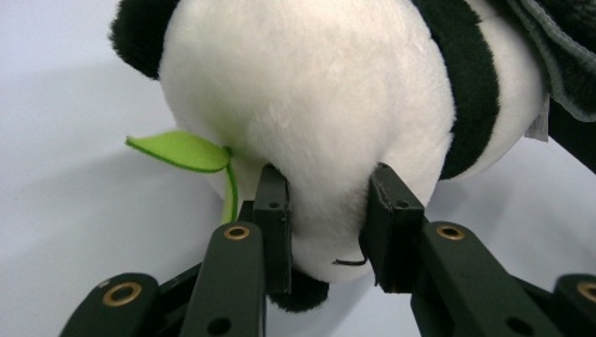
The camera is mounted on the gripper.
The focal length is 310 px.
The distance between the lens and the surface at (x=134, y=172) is 15 cm.
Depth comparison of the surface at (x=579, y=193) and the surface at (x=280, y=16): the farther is the surface at (x=579, y=193).
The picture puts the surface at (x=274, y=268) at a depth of 8 cm.
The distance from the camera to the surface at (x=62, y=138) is 15 cm.
